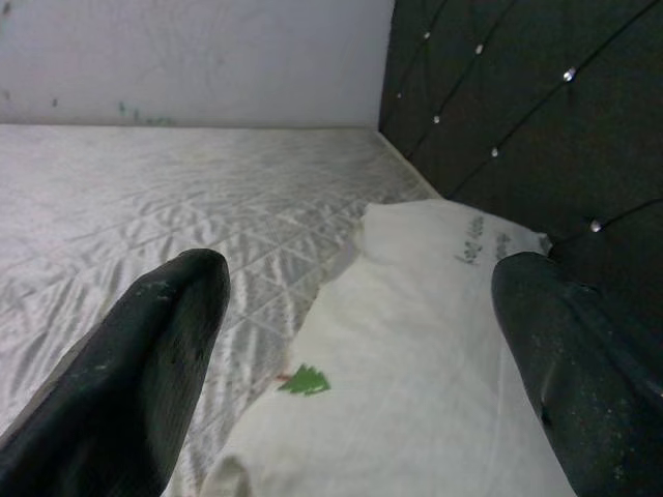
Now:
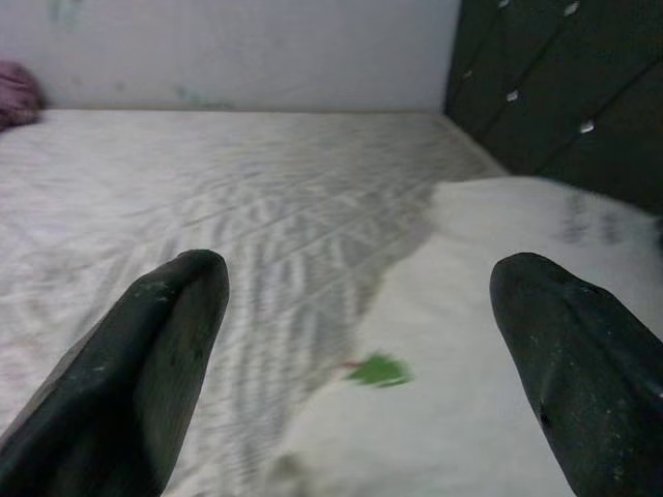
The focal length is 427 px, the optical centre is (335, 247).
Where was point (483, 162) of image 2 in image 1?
[412, 179]
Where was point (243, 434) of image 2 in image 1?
[192, 443]
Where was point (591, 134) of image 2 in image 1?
[496, 159]
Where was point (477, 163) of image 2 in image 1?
[407, 179]
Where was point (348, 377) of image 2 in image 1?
[281, 387]
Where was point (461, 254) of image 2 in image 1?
[379, 275]
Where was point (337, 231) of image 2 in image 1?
[277, 249]
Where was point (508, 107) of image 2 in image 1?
[432, 129]
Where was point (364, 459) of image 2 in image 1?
[292, 456]
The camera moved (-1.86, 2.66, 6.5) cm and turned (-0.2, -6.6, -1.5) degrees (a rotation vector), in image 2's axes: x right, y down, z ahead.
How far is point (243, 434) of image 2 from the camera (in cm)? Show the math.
In image 1: (192, 443)
Lens distortion: small
Without the rotation = (192, 443) rotated by (0.2, 6.6, 1.5) degrees = (240, 432)
Parallax in x = 240 - 243 = -3 px, too small to triangulate
Estimated depth ≈ 41.6 cm
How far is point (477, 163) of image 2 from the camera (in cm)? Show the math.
In image 1: (407, 179)
Lens distortion: small
Without the rotation = (407, 179) rotated by (0.2, 6.6, 1.5) degrees = (461, 178)
Parallax in x = 461 - 477 = -16 px
Pixels from centre = 461 - 335 = 126 px
Depth = (focal length * move right - pixels from centre * move ahead) / parallax = (427 * (-1.86) - 126 * 6.5) / (-16) = (-794.22 - 819) / (-16) = -1613.22 / (-16) = 100.8 cm
